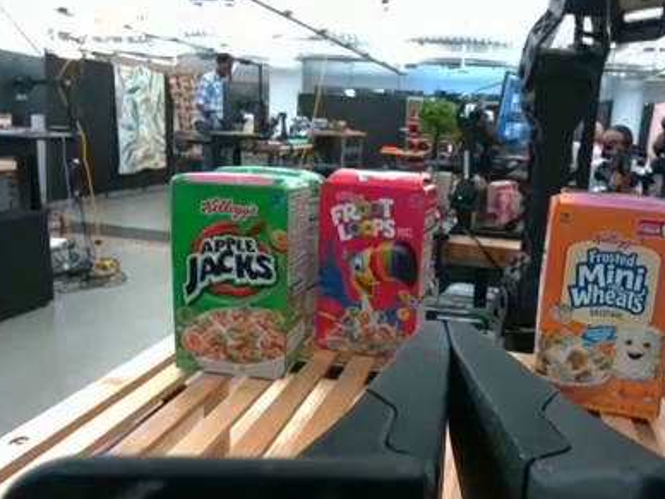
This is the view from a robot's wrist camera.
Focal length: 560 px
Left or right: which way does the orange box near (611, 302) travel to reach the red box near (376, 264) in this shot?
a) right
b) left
b) left

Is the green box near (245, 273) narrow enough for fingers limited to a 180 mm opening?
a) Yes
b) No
a) Yes

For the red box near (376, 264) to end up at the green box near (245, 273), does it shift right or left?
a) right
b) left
b) left

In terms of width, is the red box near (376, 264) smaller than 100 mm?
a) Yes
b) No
a) Yes

